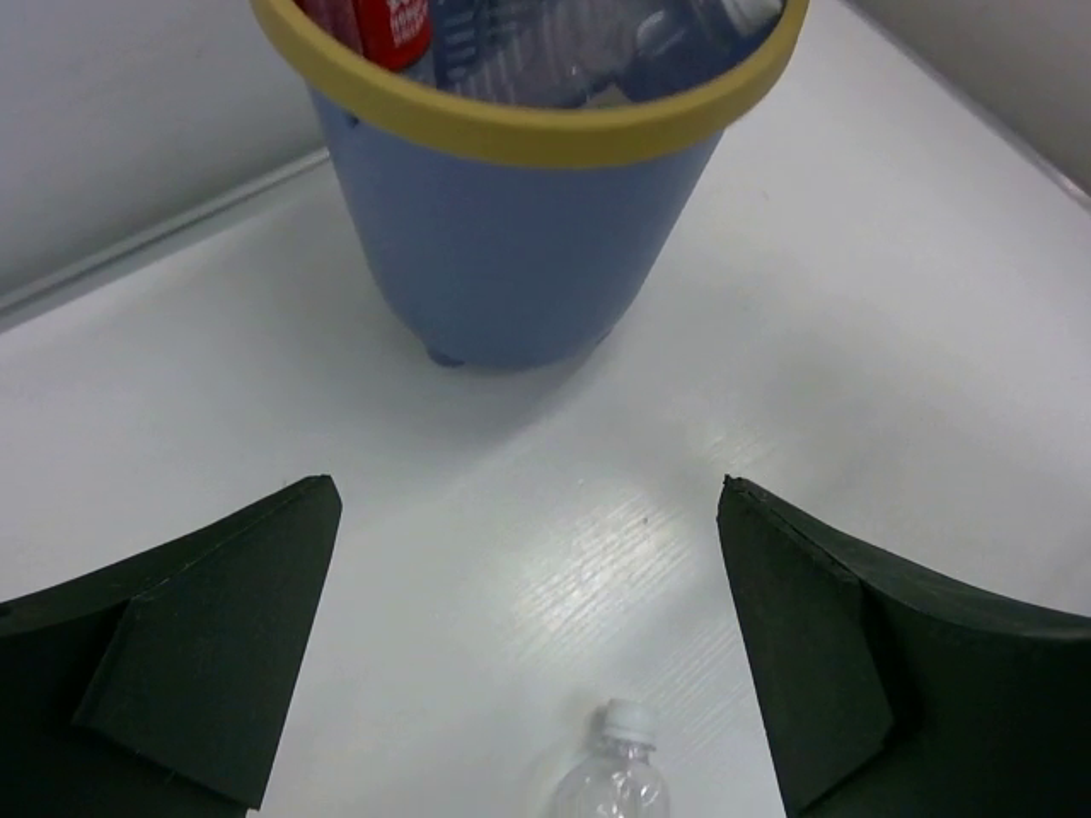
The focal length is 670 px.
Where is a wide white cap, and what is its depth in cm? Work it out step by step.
Pixel: (631, 720)
Endpoints: (606, 716), (655, 726)
Size in pixels = √((655 − 606)² + (726 − 716)²) = 50 px
Real size ≈ 3.1 cm
Depth = focal length × real size / size in pixels = 670 × 3.1 / 50 = 41.5 cm
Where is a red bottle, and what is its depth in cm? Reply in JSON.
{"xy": [396, 26], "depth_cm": 30.9}
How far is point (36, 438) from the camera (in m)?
0.450
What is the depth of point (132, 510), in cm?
43.7
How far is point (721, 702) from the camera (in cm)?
42.9
